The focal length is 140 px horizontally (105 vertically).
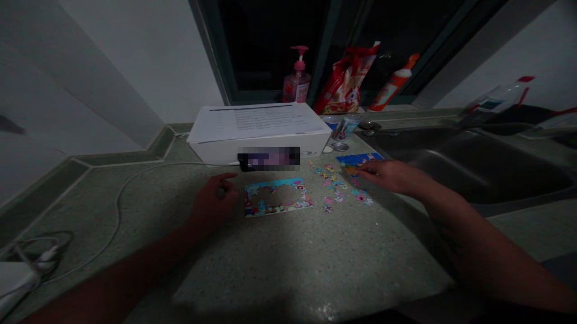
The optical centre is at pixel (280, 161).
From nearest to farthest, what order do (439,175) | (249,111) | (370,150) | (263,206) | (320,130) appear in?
(263,206) < (320,130) < (249,111) < (370,150) < (439,175)

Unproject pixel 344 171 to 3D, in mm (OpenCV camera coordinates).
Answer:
(185, 38, 406)

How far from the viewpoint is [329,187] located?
36.1 cm

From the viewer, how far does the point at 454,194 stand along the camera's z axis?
21.6 centimetres

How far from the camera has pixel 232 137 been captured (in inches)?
12.67

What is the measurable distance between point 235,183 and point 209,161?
4.04 inches

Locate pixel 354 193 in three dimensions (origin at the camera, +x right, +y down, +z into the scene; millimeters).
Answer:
(185, 106, 350)

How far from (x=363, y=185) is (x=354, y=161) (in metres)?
0.111

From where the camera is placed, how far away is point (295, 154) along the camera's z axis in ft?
1.294

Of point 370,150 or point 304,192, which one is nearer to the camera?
point 304,192

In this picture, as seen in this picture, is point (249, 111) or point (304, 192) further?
point (249, 111)

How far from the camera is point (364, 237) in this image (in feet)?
0.900

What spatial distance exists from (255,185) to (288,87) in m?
0.432

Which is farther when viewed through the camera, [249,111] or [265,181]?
[249,111]

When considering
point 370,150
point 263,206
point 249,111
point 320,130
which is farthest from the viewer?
point 370,150

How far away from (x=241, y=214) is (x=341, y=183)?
0.267m

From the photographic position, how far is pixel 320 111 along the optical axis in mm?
588

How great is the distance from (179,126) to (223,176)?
1.324 ft

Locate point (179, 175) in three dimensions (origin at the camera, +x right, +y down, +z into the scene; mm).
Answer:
(-275, 52, 378)

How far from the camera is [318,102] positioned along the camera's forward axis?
589 mm

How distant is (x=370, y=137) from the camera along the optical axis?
1.749ft

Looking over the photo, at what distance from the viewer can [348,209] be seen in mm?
319

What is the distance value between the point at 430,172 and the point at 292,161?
757mm
